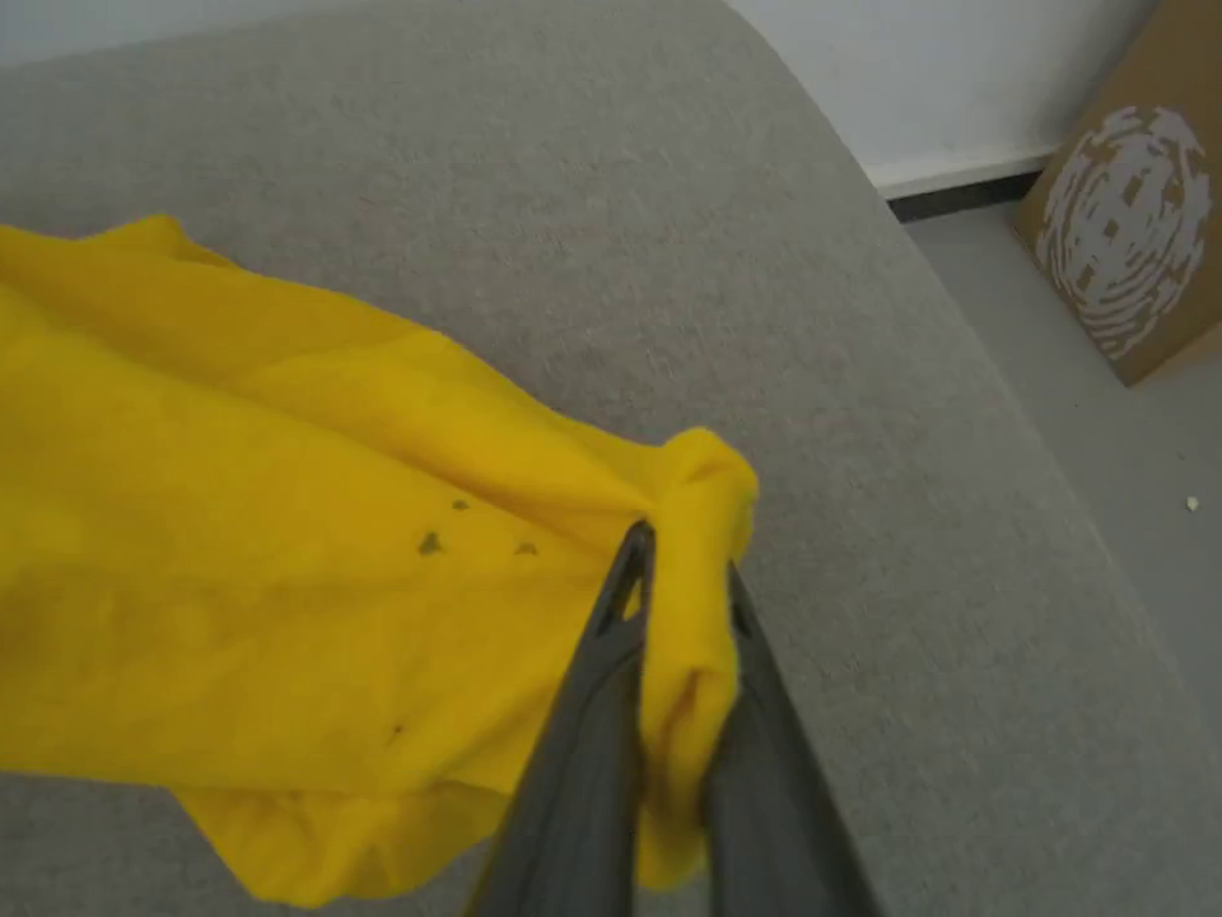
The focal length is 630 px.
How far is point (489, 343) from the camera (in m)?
0.204
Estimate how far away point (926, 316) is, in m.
0.235
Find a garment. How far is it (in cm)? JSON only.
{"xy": [243, 533], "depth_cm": 14.9}
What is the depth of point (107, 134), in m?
0.243
